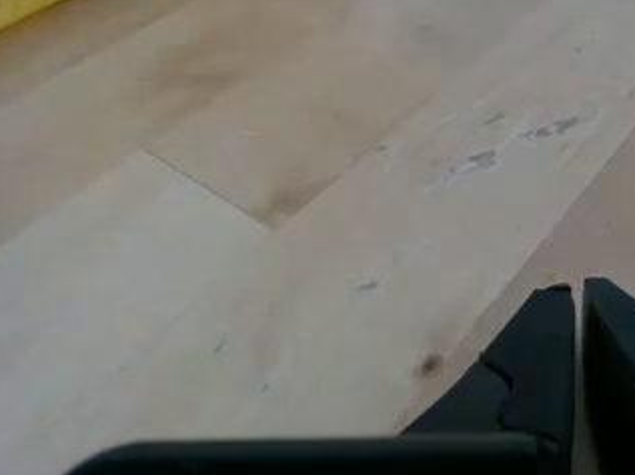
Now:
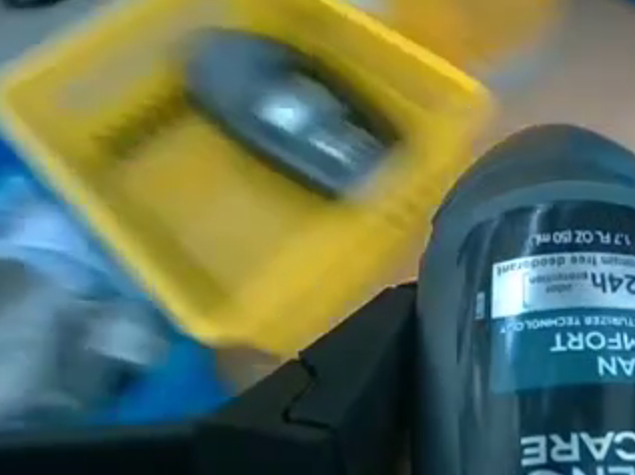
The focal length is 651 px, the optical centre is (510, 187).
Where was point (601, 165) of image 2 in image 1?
moved
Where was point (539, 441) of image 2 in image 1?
moved
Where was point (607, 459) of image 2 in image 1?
out of view
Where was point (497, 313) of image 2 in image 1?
moved
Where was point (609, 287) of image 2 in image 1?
moved
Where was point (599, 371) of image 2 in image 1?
moved
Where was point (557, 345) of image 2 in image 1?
moved
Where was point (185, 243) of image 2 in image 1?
out of view
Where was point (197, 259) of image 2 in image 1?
out of view
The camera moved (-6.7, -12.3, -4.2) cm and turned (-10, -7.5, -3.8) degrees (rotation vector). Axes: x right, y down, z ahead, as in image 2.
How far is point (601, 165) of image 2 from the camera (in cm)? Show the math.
Match in image 1: it moved, so can't triangulate
Depth ≈ 9.6 cm
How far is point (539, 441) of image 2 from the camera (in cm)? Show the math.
Match in image 1: it moved, so can't triangulate
Depth ≈ 6.6 cm
